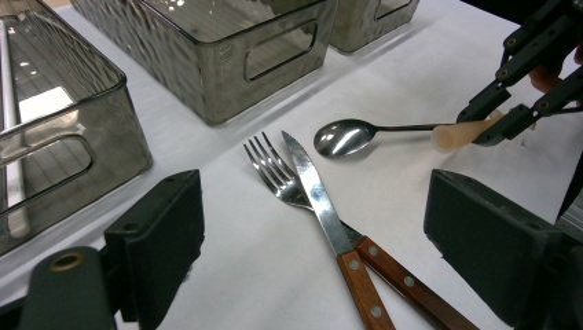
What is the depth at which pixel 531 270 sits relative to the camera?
2.47 inches

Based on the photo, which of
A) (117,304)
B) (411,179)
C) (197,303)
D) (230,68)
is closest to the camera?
(117,304)

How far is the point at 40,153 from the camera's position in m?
0.211

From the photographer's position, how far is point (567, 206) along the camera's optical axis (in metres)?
0.249

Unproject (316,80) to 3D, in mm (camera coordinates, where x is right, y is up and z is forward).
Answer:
(26, 87, 305)

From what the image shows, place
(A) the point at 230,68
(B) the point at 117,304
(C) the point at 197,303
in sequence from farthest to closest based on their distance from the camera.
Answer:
(A) the point at 230,68
(C) the point at 197,303
(B) the point at 117,304

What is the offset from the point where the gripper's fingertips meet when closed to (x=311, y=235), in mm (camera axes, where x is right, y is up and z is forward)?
(4, -40, 87)

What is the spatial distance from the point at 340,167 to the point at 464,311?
12.5cm

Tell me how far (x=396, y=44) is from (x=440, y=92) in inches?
3.60

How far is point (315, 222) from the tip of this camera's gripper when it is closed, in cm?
10.0

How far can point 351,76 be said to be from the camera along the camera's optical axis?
0.316 metres

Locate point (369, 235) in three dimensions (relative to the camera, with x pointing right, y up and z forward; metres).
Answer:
(0.054, -0.049, 0.206)

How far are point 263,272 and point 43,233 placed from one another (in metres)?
0.136

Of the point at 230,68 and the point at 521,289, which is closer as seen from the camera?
the point at 521,289

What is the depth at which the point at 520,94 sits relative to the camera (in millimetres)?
333

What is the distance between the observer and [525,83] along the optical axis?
1.141 ft

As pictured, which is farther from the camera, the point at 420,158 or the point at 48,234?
the point at 420,158

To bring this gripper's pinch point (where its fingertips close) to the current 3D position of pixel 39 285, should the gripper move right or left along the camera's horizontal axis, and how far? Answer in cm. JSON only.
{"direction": "left", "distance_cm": 5.6}

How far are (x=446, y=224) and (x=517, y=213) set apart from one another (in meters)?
0.022

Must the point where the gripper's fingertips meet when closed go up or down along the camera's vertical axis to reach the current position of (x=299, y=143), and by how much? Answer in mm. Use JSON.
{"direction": "up", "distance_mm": 25}

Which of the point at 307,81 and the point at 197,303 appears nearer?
the point at 197,303

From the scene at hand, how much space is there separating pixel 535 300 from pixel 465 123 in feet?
0.637

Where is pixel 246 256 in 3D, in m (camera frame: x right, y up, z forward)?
(-0.028, -0.057, 0.187)

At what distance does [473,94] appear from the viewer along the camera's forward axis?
0.322 meters

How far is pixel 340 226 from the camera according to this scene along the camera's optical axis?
19.8cm

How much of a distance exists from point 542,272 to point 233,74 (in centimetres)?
20.7

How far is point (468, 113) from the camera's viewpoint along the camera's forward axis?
234 millimetres
